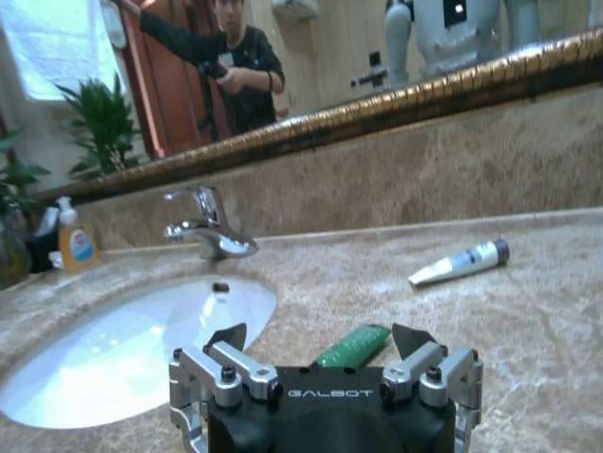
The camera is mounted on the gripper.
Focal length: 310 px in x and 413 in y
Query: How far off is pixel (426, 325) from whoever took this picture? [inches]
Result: 12.0 inches
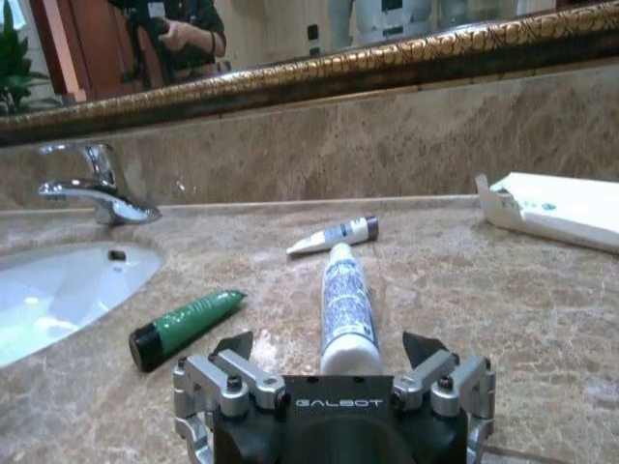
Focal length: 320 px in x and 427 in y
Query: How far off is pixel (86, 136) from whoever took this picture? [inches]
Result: 27.0 inches
